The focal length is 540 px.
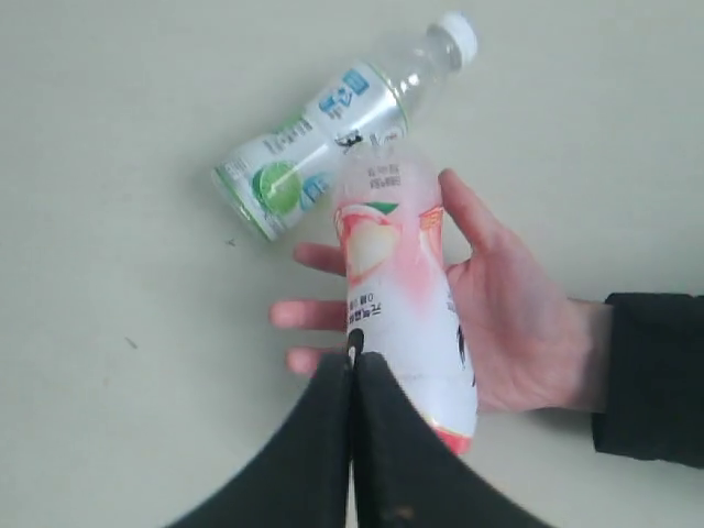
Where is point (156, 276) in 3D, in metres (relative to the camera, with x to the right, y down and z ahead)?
(-0.155, 0.025, 0.436)

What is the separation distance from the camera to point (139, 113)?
49.5cm

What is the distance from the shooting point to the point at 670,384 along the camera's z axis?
262 mm

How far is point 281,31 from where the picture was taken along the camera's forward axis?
497 millimetres

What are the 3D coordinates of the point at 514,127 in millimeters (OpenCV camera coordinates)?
(127, -92, 423)

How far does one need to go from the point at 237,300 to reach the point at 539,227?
231 mm

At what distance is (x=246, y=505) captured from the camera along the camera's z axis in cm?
6.4

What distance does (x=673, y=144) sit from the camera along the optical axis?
0.396m

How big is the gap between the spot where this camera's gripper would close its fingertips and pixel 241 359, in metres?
0.295

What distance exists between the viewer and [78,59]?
0.531 m

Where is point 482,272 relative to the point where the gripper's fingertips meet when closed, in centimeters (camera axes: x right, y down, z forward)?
(7.2, -1.8, 17.3)

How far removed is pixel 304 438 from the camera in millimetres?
82

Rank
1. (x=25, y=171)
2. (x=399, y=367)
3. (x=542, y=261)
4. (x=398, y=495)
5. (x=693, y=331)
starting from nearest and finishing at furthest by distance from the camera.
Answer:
(x=398, y=495), (x=399, y=367), (x=693, y=331), (x=542, y=261), (x=25, y=171)

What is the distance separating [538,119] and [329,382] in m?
0.375

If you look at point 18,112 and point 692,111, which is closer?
point 692,111

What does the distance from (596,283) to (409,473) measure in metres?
0.340

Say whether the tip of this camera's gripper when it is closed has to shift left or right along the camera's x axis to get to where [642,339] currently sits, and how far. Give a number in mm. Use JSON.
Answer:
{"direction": "right", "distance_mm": 145}

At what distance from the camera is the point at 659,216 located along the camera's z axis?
0.381 m

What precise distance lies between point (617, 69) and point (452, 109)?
12.8 cm

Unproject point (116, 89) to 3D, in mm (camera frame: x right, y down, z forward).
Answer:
(-219, -146, 510)

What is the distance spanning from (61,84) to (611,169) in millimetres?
494

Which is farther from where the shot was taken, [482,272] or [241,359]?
[241,359]

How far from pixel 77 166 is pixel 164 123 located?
0.086m

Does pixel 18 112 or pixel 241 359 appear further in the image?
pixel 18 112

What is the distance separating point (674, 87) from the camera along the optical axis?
0.411 m

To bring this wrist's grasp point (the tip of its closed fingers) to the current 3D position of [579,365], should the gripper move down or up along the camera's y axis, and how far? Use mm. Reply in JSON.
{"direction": "down", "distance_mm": 30}

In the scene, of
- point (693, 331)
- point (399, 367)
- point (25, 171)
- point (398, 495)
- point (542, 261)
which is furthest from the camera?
point (25, 171)
